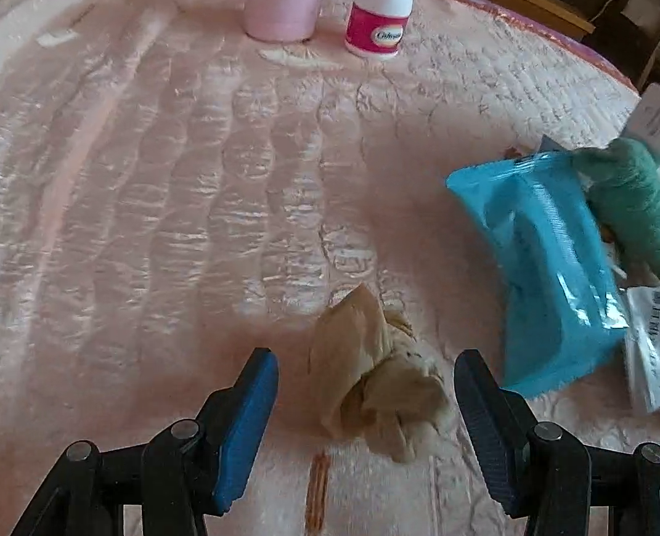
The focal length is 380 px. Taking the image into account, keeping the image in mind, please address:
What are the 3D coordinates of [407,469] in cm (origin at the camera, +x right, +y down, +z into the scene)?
(2.9, 8.1, 13.5)

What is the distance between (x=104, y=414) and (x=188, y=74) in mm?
228

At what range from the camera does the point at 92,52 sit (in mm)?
245

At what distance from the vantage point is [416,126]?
245mm

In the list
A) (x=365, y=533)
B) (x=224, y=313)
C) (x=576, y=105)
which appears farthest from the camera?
(x=576, y=105)

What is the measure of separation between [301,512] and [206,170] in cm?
17.1

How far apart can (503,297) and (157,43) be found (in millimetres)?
324

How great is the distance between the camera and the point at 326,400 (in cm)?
11.5

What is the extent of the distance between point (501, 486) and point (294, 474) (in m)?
0.085

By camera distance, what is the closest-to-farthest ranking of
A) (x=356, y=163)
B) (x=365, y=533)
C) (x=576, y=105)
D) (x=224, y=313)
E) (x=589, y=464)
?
(x=589, y=464)
(x=365, y=533)
(x=224, y=313)
(x=356, y=163)
(x=576, y=105)

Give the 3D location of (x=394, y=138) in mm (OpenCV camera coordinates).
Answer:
(41, -84, 234)

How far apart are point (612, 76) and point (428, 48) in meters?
0.441

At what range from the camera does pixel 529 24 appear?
47.9cm

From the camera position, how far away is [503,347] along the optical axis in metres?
0.169

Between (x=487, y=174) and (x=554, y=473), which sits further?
(x=487, y=174)

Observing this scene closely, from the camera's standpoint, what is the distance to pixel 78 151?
0.188 metres

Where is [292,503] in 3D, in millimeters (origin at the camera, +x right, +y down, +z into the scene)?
(-16, 88, 122)

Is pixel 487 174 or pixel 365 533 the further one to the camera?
pixel 487 174

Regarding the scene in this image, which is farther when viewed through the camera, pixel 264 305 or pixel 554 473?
pixel 264 305

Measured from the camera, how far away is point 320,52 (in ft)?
0.914

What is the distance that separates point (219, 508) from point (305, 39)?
332 mm

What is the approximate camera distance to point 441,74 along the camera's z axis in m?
0.297

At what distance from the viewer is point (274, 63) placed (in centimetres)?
25.9
